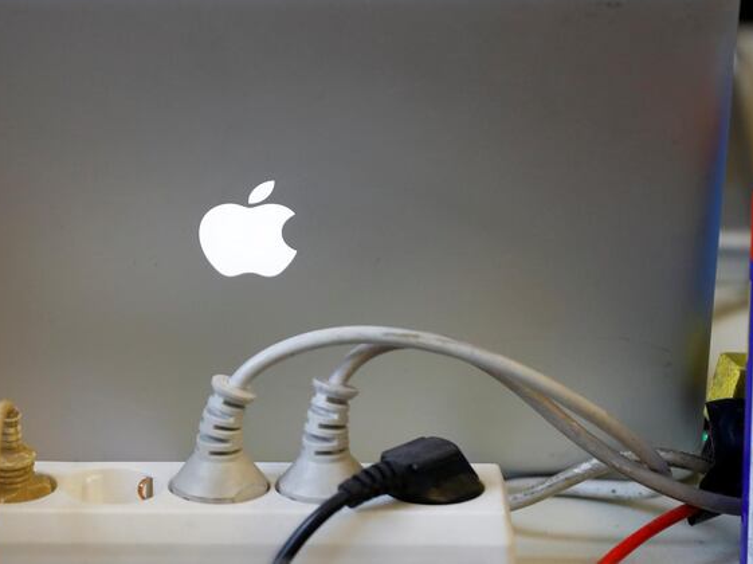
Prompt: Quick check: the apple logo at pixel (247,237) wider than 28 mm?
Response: yes

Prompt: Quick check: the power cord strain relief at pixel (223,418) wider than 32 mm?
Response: no

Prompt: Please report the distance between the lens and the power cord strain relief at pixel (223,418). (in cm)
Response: 62.1

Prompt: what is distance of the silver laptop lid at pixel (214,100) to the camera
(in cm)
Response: 66.5

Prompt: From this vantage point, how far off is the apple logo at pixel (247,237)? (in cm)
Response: 67.0

